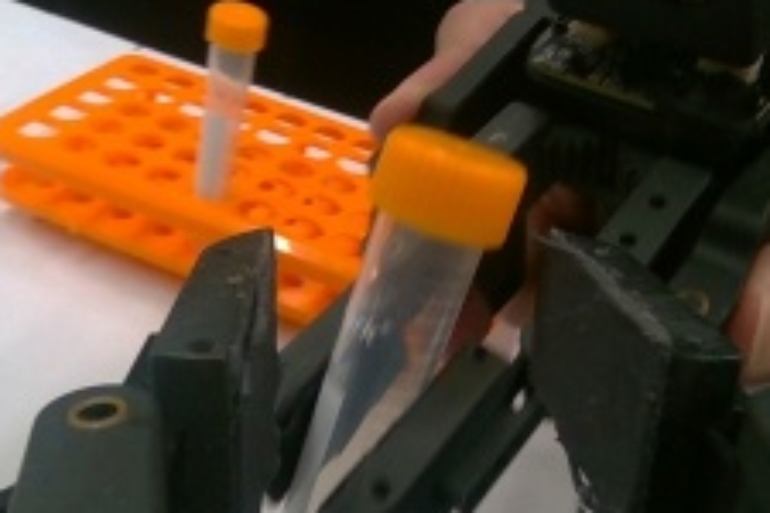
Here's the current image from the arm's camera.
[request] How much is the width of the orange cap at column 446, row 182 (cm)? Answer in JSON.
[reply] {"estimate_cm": 1.4}
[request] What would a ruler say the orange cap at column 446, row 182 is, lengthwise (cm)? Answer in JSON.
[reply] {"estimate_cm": 2.0}
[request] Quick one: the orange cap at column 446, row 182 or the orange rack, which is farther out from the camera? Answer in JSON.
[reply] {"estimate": "orange rack"}
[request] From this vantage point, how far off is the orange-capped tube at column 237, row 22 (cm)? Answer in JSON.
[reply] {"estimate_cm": 27.0}
